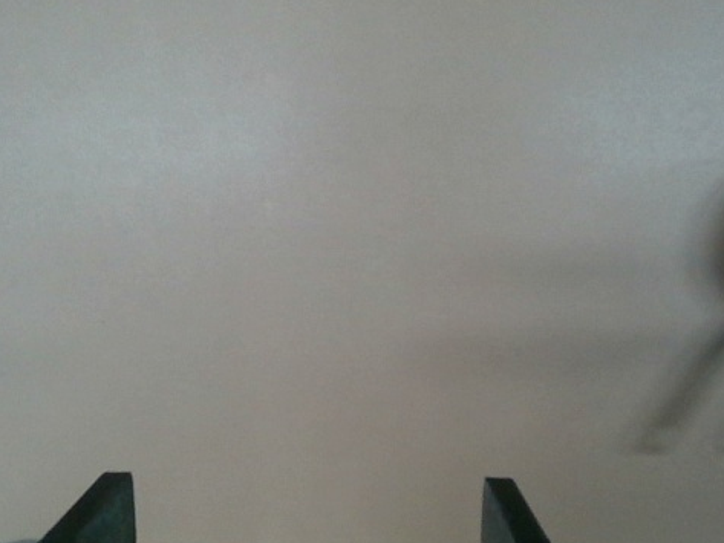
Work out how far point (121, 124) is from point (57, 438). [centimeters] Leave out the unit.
36.2
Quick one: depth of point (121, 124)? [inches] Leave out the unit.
24.1
